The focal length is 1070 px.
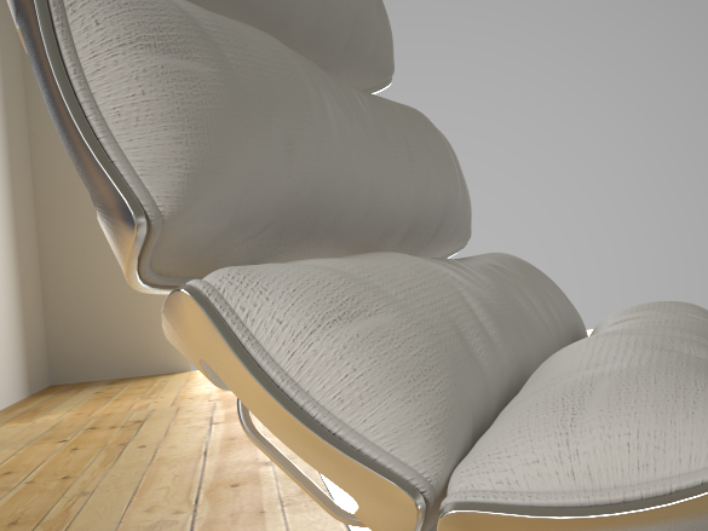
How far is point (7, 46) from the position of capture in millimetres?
5486

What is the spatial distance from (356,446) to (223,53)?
0.60 feet

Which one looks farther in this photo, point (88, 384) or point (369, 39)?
point (88, 384)

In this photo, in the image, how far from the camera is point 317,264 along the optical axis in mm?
442

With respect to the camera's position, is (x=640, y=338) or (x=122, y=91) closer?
(x=122, y=91)

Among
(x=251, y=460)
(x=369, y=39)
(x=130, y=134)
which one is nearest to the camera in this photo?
(x=130, y=134)

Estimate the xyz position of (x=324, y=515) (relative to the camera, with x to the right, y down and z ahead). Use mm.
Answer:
(-48, 420, 1808)

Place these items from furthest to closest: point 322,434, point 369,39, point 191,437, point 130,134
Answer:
point 191,437, point 369,39, point 130,134, point 322,434

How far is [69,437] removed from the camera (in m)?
3.34

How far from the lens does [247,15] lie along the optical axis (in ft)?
2.19

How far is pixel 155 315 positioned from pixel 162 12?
558 cm

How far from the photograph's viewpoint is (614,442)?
1.18 feet

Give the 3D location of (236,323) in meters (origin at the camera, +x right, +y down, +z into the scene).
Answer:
(-0.04, 0.02, 0.39)

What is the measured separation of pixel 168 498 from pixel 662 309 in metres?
1.57

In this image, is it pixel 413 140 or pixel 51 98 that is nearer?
pixel 51 98

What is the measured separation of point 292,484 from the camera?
2137 mm

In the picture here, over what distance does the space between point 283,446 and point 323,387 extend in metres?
2.32

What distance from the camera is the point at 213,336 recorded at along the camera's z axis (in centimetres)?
39

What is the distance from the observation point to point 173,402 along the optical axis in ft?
13.7

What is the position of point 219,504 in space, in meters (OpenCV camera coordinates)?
(-0.25, 0.44, 2.00)

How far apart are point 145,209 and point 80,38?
0.07m

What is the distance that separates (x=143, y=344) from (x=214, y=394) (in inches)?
66.8

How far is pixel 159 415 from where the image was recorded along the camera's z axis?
147 inches
